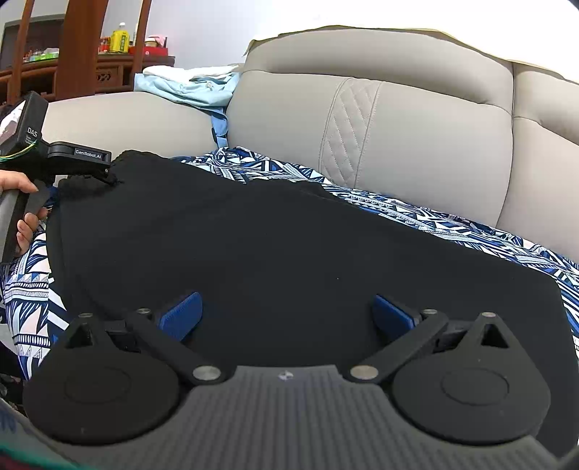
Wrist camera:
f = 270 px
Q: Could you estimate how far pixel (351,223) is from the camera? Report lengths in centimeters. Format: JSON
A: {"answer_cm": 22.3}
Q: I'd like the distance from the camera to pixel (432,287). Report lengths in centimeters. Format: JSON
A: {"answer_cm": 14.4}
Q: nearer the camera? pixel (494,332) or pixel (494,118)
Format: JSON
A: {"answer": "pixel (494,332)"}
Q: Need depth of pixel (136,223) from the camera. Report lengths in centimeters. Format: JSON
A: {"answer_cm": 20.1}
Q: How far does the camera sit from pixel (403,14)? Report lengths in centimeters. Format: JSON
A: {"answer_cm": 42.4}
Q: How far away does pixel (355,131) sit from the point where this was shot? Report lengths in centimeters. Format: JSON
A: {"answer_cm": 48.5}
Q: Work out how far pixel (494,332) is from pixel (494,118). Report lengths in centimeters. Format: JSON
A: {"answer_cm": 52.6}
